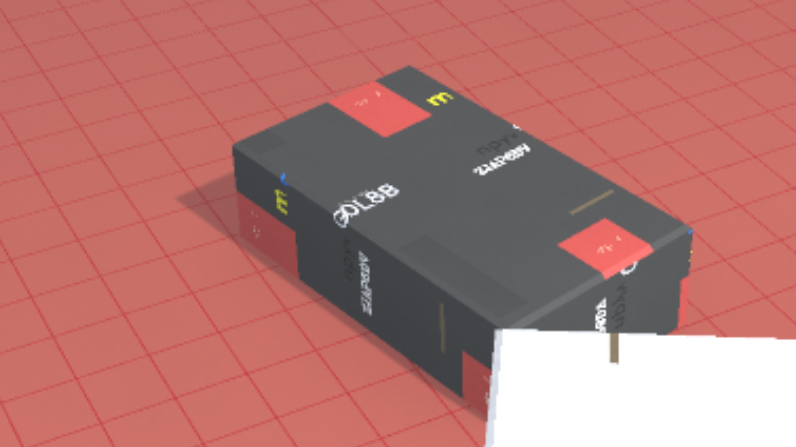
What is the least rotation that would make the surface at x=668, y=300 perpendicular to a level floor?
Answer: about 0 deg
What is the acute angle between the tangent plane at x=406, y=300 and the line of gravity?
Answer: about 0 deg
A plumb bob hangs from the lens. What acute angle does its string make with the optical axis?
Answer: about 55 deg
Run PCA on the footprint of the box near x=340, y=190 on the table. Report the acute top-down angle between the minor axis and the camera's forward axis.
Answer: about 50 deg
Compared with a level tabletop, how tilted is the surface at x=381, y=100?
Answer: about 0 deg
